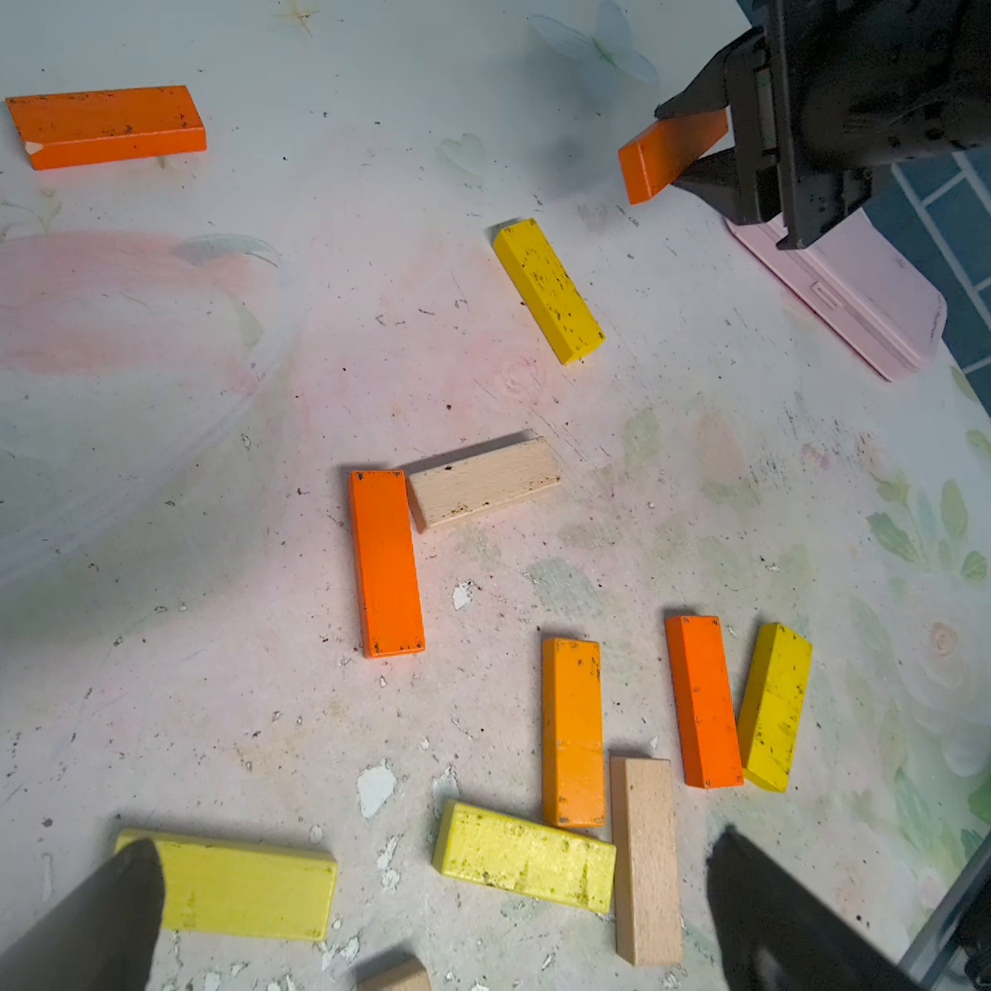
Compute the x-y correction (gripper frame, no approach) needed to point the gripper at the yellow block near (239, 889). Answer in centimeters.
The alignment correction needed for the yellow block near (239, 889) in gripper coordinates is 8.0 cm to the left and 13.8 cm down.
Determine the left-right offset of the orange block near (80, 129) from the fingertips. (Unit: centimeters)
18.1 cm to the left, roughly.
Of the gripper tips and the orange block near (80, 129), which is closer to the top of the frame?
The orange block near (80, 129) is nearer the top of the frame than the gripper tips.
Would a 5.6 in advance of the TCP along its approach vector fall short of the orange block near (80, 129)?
Yes
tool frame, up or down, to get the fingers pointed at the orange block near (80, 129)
In the gripper's own frame, pointing straight at the orange block near (80, 129) requires the gripper to move up.
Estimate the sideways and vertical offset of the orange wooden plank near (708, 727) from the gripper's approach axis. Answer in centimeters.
The gripper should go 15.2 cm to the right and 14.8 cm down.
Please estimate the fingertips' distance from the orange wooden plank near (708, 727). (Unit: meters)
Estimated at 0.270 m.
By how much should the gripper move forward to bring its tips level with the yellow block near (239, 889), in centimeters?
Approximately 7.7 cm.
